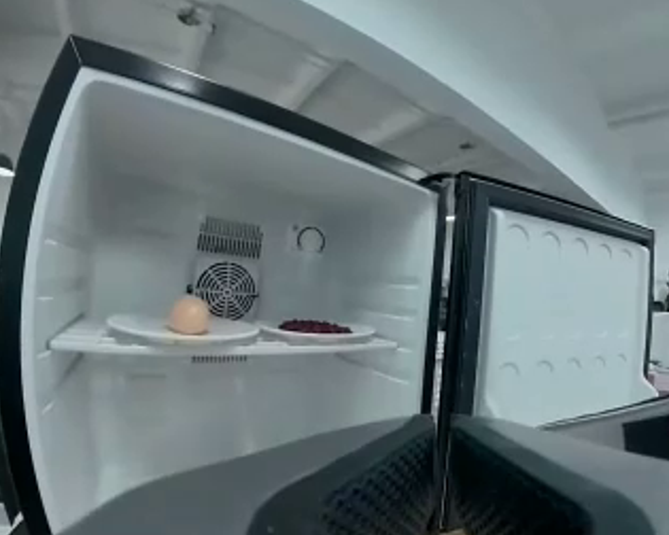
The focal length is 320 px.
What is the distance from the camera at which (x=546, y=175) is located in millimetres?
2288

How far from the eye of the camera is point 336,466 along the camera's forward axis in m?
0.079

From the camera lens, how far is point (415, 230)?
0.396m

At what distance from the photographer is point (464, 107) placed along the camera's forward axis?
165.1cm

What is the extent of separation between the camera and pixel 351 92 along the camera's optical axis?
137.28 inches

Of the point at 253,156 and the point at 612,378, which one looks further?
the point at 612,378

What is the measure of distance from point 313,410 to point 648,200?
6.343m

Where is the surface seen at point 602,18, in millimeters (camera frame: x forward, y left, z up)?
(1701, -2168, 2288)

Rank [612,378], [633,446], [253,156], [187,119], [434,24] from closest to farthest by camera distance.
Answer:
[633,446]
[187,119]
[253,156]
[612,378]
[434,24]

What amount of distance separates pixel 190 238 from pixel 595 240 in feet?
1.921

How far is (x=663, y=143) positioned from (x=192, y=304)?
529.7 cm

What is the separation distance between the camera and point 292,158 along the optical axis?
32.2cm

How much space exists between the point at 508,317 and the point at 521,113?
2.179m

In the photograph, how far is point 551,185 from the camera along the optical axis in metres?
2.457

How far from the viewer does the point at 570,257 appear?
1.200 feet

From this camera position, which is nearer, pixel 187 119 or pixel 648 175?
pixel 187 119

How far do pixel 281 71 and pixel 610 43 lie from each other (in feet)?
11.368

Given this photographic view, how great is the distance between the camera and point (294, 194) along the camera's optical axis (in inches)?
17.50

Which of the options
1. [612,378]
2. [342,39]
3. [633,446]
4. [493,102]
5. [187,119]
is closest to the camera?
[633,446]

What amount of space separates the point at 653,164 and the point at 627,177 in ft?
2.503

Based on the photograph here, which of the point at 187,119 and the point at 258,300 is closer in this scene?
the point at 187,119

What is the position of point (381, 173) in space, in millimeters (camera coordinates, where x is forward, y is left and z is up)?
(341, -48, 103)

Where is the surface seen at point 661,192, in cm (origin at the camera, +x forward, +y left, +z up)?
(346.2, -537.2, 130.2)
